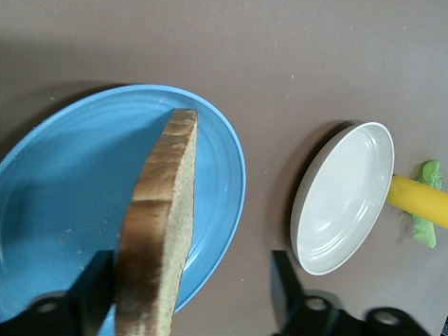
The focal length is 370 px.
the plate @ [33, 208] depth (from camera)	8.8 inches
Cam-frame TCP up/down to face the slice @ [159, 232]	Up
